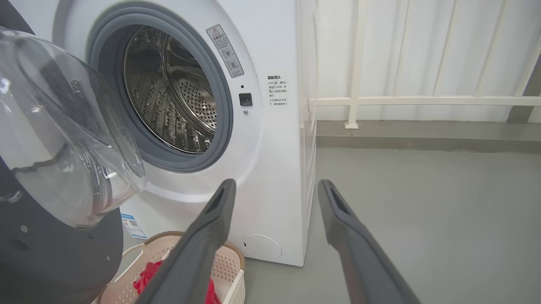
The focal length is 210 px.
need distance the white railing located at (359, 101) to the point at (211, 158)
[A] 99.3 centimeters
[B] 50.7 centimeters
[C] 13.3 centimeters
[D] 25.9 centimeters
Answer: A
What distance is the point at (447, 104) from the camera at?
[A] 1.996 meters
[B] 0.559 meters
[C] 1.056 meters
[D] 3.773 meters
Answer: C
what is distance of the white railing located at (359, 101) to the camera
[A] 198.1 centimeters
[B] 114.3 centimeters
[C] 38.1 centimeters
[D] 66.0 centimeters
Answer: B
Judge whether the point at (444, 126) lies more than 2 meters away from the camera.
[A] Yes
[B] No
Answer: B
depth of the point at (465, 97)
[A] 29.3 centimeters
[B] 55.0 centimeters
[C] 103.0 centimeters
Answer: C
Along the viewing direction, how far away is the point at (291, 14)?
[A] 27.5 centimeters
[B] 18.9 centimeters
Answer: A
